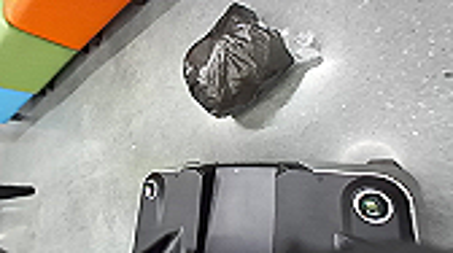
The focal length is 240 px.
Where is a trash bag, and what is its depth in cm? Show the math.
Location: (235, 68)
Endpoints: (208, 36), (261, 90)
Size in pixels = sqrt((261 - 208)^2 + (90 - 36)^2) = 76 px
Actual size: about 22.7 cm
Distance = focal length * actual size / size in pixels = 240 * 22.7 / 76 = 71.7 cm
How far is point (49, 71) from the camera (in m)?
1.535
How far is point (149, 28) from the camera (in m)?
1.267
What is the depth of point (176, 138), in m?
1.055
